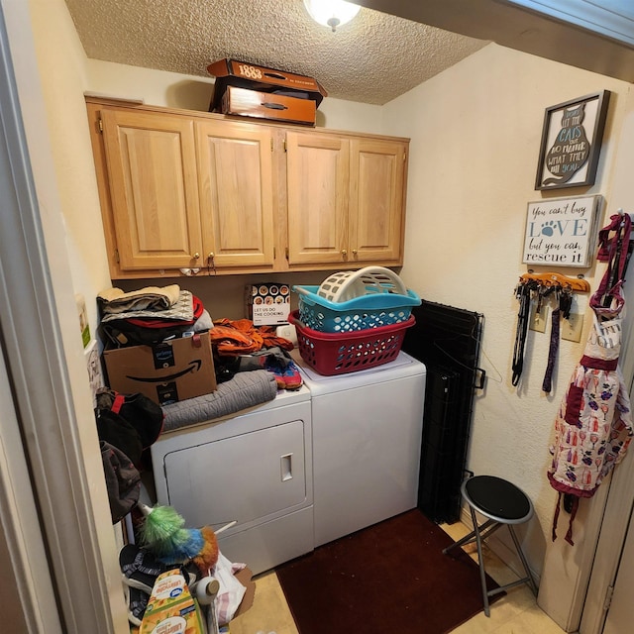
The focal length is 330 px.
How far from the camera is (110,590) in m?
0.60

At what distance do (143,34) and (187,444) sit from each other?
172 centimetres

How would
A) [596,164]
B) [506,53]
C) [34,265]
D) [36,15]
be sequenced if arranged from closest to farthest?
[34,265] < [36,15] < [596,164] < [506,53]

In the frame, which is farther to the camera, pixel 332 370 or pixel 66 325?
pixel 332 370

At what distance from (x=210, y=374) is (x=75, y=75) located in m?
1.28

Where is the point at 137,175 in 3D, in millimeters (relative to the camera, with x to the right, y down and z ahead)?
(-821, -645, 1521)

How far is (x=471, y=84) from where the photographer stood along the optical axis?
160 cm

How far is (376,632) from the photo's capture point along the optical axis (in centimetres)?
137

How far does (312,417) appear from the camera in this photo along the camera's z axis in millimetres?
1537

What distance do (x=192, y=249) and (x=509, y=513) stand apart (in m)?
1.86

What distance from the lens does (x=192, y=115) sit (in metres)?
1.56

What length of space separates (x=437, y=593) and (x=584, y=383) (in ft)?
3.80

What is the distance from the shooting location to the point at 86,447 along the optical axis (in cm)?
54

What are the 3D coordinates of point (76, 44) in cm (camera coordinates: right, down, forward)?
(-100, -113, 138)

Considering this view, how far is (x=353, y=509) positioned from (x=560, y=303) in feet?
4.58

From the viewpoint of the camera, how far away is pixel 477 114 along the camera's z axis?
5.22 feet

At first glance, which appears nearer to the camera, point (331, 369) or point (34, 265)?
point (34, 265)

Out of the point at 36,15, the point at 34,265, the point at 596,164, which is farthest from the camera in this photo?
the point at 596,164

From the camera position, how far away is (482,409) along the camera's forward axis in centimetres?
174

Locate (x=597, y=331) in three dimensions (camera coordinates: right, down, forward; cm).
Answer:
(92, 5, 109)

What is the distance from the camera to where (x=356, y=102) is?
7.00 feet

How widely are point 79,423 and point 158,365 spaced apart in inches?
30.7

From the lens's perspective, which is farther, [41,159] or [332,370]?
[332,370]
